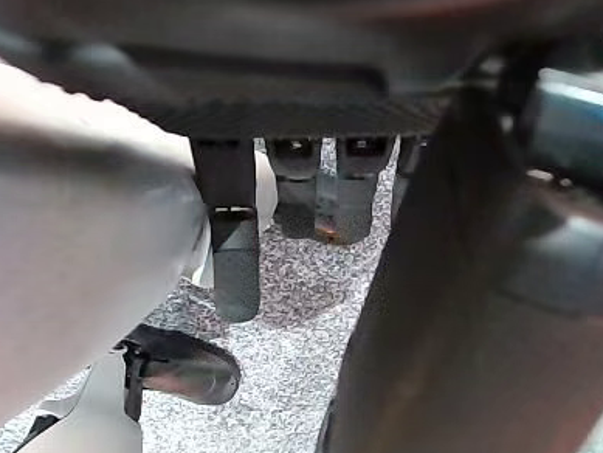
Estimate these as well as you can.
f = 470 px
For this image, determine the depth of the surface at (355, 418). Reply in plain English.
0.078 meters.

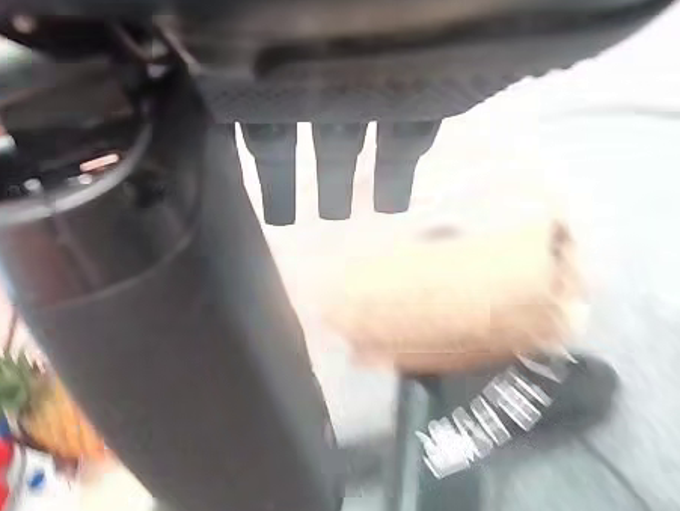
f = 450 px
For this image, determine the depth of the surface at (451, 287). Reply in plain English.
0.387 meters.

